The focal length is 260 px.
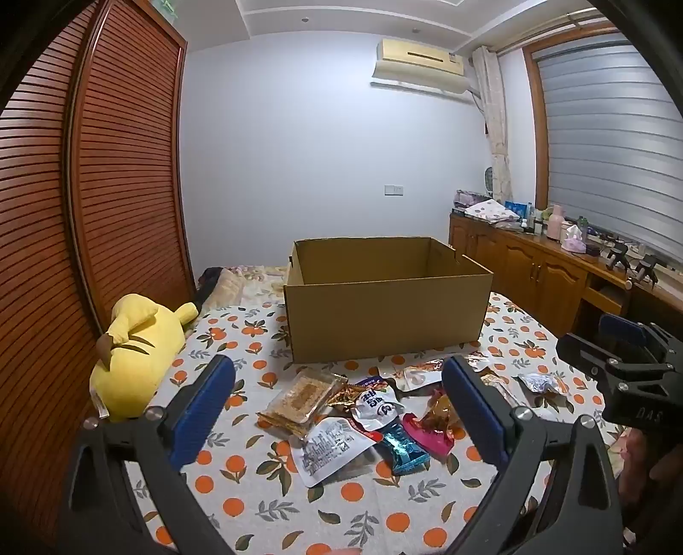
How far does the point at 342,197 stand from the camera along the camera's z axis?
2145 millimetres

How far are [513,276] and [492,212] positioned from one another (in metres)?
0.556

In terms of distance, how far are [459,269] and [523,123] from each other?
6.895 feet

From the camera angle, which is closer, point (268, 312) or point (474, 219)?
point (268, 312)

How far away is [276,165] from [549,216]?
2.138m

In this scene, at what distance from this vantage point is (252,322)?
18.44 inches

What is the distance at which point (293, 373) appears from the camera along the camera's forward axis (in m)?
0.344

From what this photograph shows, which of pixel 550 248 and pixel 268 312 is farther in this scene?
pixel 550 248

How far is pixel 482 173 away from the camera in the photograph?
217.7cm

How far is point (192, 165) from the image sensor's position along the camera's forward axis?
183.0cm

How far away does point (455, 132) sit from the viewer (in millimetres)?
2004

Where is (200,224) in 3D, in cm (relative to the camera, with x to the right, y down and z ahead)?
(-121.6, -51.5, 204.3)

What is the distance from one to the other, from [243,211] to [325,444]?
215.6 cm

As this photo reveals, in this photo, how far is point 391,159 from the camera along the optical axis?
6.770ft

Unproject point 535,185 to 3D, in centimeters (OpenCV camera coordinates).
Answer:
(155.3, -77.2, 153.2)

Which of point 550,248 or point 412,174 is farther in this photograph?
point 412,174

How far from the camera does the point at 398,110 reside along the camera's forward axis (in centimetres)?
189.2
